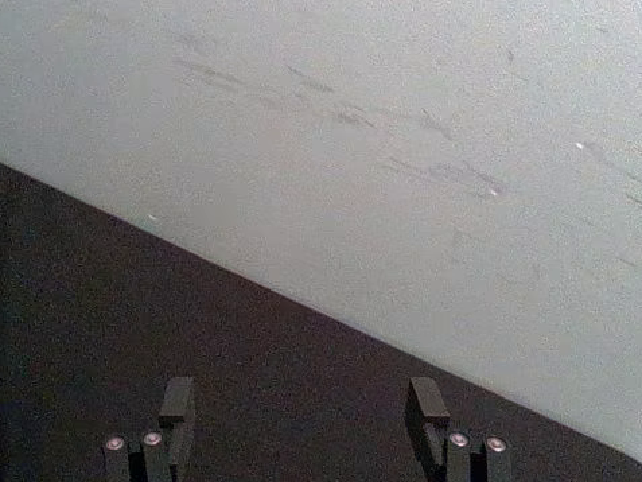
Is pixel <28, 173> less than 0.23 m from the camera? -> no
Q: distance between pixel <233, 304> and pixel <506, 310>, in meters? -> 0.216 m
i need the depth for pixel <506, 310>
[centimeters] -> 42.7 cm
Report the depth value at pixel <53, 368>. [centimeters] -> 31.9 cm
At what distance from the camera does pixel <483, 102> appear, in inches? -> 14.7 in
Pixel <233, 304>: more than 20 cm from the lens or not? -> yes
